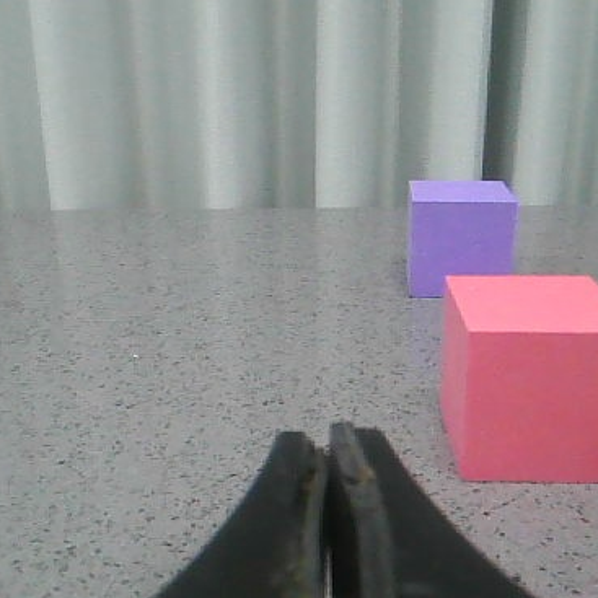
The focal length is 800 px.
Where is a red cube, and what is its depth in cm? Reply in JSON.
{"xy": [543, 352], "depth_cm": 27.8}
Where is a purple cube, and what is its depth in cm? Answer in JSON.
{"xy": [463, 219], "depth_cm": 46.6}
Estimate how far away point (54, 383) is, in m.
0.376
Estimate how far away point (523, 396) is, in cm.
28.4
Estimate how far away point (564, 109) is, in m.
0.699
